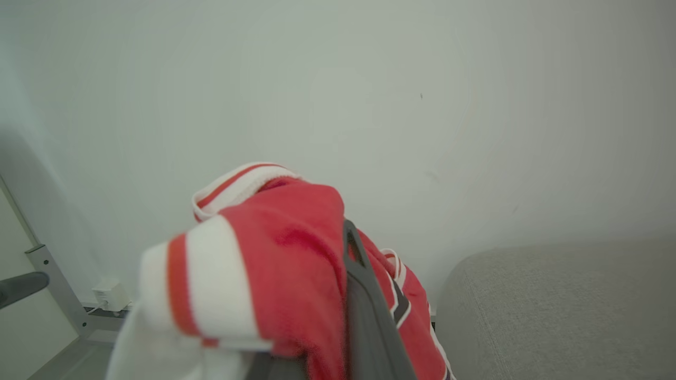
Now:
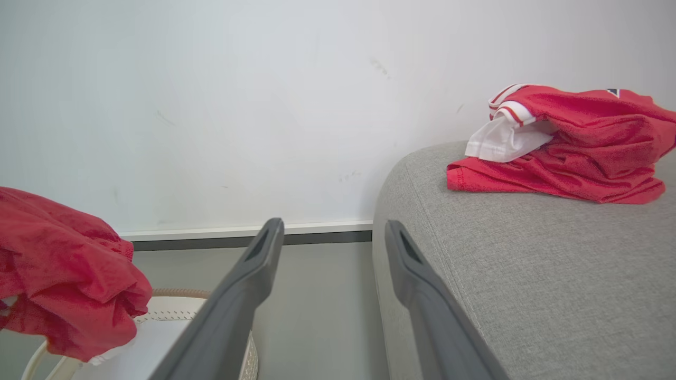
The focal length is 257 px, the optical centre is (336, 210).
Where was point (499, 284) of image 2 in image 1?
out of view
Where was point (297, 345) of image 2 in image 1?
out of view
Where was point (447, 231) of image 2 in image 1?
[506, 352]
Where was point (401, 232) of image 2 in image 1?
moved
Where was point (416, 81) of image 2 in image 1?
[469, 189]
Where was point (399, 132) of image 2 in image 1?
[456, 230]
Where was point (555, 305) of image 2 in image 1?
out of view
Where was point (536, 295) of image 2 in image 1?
out of view
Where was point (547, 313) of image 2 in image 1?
out of view
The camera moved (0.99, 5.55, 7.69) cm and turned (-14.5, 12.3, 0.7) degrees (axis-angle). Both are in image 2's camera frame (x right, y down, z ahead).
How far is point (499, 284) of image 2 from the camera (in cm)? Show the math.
Same point in image 1: out of view, so can't triangulate
Depth by eye ≈ 20.1 cm
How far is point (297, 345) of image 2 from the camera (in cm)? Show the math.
Same point in image 1: out of view, so can't triangulate
Depth by eye ≈ 51.4 cm
